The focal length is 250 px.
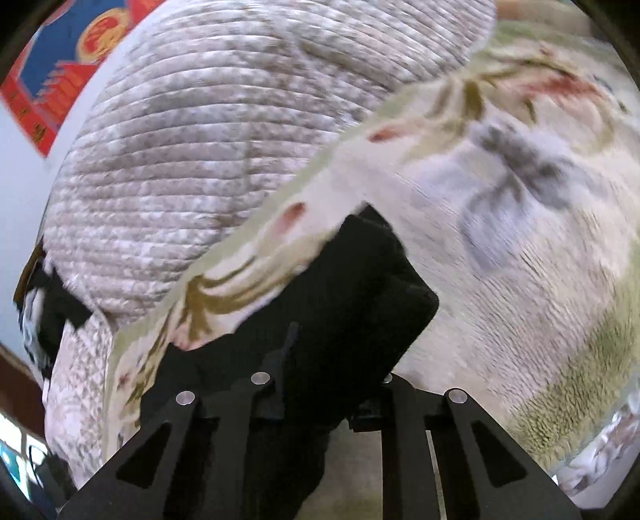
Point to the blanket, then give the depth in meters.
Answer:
(520, 260), 0.116 meters

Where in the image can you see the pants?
(360, 300)

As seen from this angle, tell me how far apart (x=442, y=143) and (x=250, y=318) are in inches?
11.05

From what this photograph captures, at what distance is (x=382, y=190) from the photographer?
24.4 cm

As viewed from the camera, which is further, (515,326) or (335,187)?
(335,187)

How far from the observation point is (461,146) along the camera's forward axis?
0.20m

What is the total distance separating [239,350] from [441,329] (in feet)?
0.58

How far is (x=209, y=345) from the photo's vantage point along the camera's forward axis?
252 mm

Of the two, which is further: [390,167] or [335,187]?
[335,187]

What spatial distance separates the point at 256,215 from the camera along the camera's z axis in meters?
0.42

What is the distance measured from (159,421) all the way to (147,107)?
48.2 cm

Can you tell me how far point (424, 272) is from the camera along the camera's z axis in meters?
0.17

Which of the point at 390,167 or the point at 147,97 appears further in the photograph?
the point at 147,97

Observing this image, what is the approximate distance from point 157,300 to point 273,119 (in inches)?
18.89

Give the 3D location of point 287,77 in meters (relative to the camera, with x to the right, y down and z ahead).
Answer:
(-0.054, -0.330, 0.329)

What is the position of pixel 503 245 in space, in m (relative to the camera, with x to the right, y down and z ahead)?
(0.123, -0.016, 0.130)

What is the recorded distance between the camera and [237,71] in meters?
0.29

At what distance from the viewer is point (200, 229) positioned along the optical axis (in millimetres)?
450

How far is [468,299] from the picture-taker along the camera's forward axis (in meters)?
0.14
